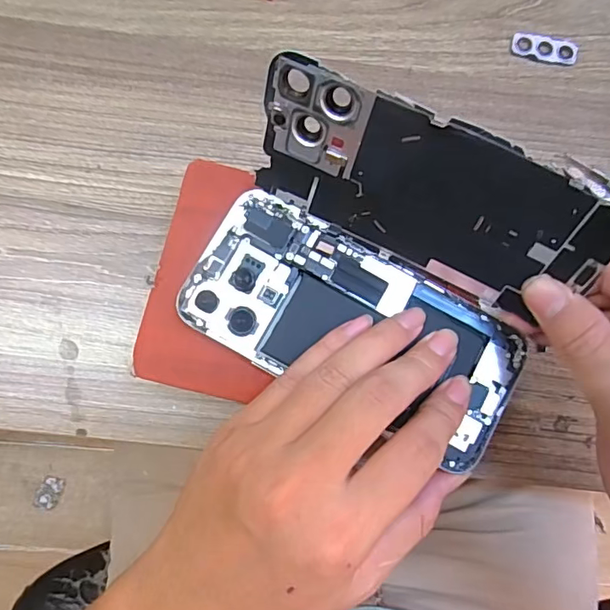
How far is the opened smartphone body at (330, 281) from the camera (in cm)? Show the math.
Opposite edges: (207, 246), (504, 410)
Actual size: about 16.5 cm
Size in the image = sqrt((504 - 207)^2 + (410 - 246)^2) = 339 px
Focal length: about 520 px
Depth = focal length * actual size / size in the image = 520 * 16.5 / 339 = 25.3 cm
